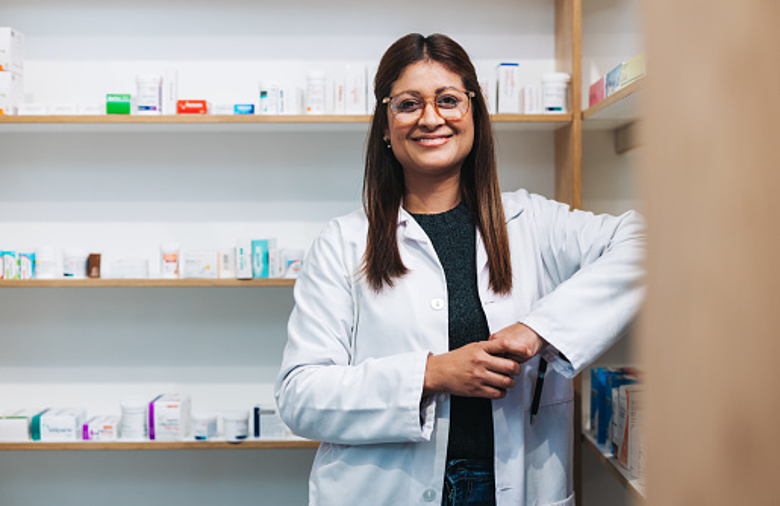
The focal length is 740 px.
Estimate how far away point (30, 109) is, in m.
2.396
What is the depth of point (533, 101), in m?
2.367
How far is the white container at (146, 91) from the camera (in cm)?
235.9
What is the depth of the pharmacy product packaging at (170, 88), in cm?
237.5
